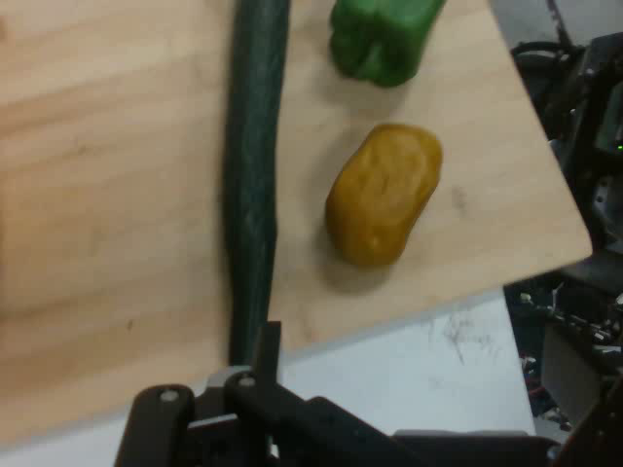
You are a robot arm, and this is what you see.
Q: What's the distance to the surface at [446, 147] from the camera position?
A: 0.412 m.
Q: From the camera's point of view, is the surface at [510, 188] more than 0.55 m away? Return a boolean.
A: False
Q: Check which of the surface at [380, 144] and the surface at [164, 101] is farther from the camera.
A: The surface at [164, 101].
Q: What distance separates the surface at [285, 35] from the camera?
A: 0.396 m.
